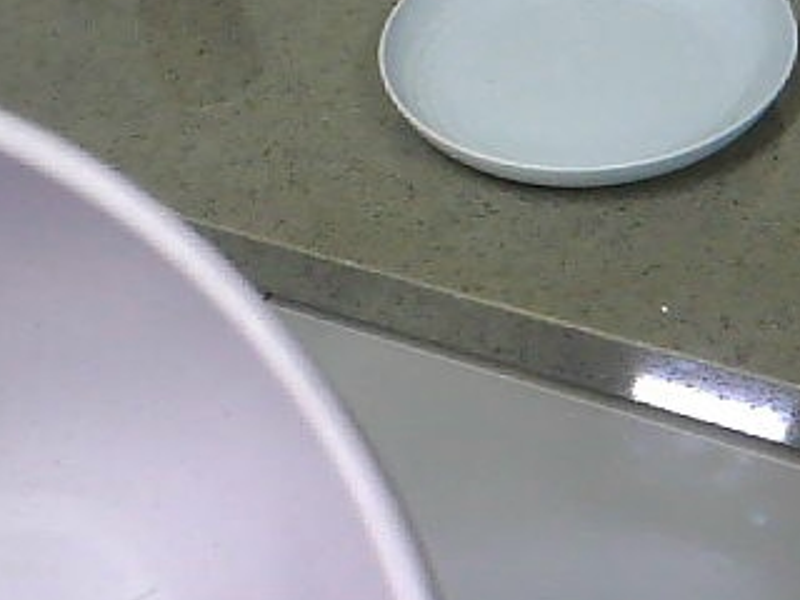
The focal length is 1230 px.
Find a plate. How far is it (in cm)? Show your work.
Location: (578, 53)
Opposite edges: (381, 55), (793, 55)
Size in the image = 793 - 381 = 412 px
Real size ~ 21.8 cm
Distance = focal length * real size / size in the image = 1230 * 21.8 / 412 = 65.1 cm
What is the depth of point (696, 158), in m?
0.600
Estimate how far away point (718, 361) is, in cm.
54.6
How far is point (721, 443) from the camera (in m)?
0.590
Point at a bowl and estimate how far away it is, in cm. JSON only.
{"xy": [36, 546], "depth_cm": 16.1}
